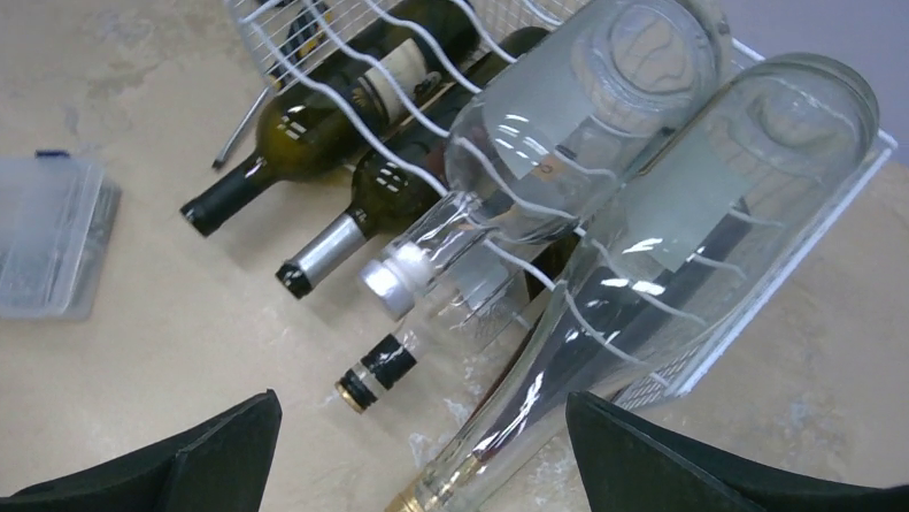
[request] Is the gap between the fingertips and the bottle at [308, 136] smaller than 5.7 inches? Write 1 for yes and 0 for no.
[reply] 0
